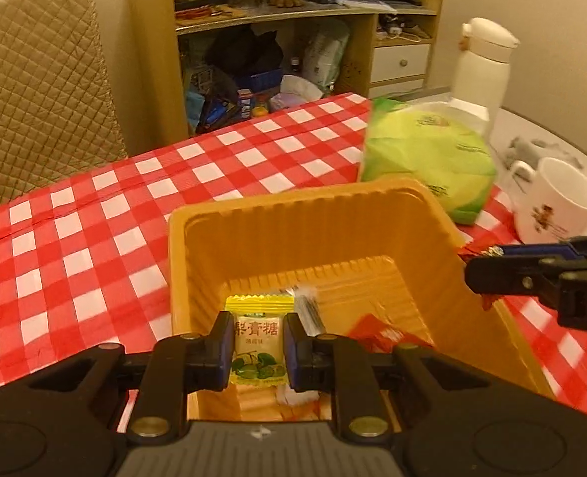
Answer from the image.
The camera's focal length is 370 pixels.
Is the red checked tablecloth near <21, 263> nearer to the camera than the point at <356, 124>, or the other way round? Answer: the red checked tablecloth near <21, 263>
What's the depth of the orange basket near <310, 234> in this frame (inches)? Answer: 12.0 in
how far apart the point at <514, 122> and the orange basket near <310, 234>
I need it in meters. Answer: 0.516 m
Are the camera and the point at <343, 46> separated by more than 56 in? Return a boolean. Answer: false
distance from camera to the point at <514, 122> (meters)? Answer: 0.568 m
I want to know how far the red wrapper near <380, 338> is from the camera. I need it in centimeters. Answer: 24.5 cm
